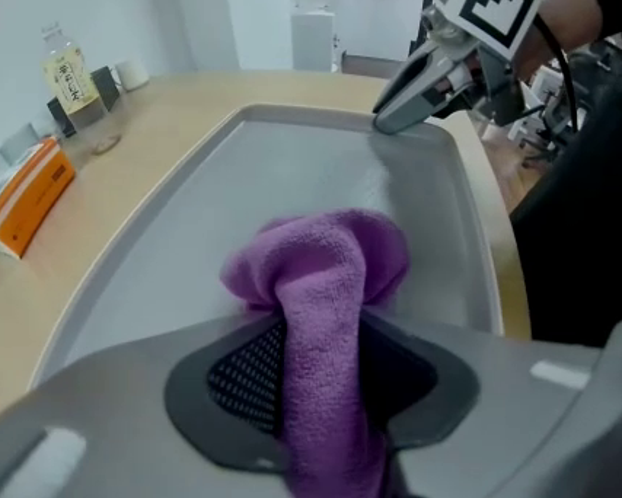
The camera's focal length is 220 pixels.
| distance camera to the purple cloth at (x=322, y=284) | 100 millimeters |
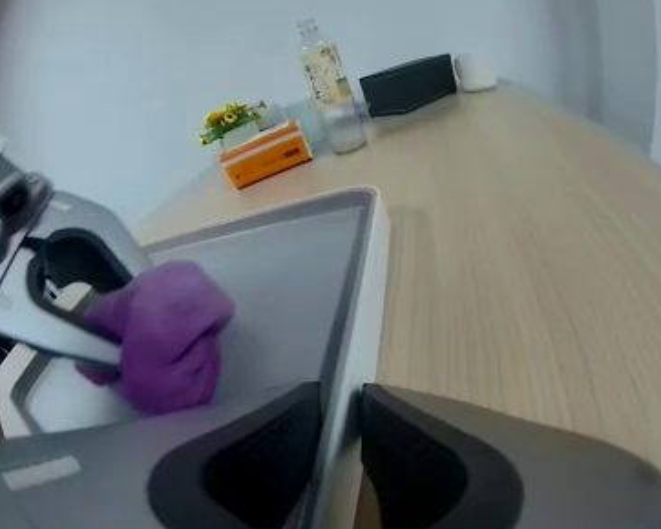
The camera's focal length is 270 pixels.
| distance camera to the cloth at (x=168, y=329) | 123 millimeters |
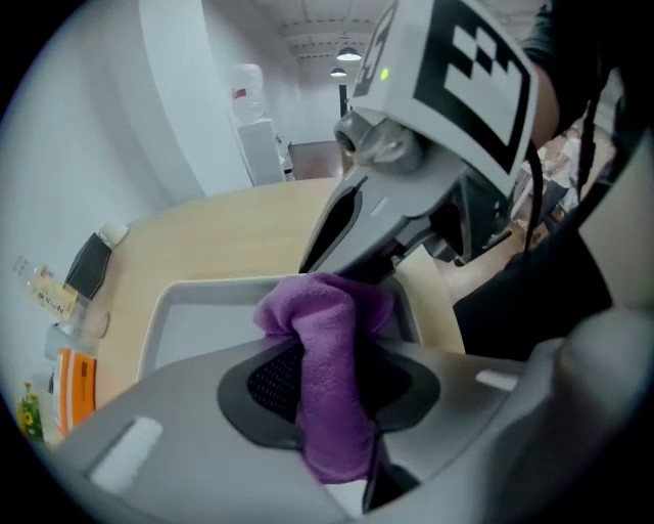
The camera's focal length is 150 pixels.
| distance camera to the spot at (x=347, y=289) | 98 millimeters |
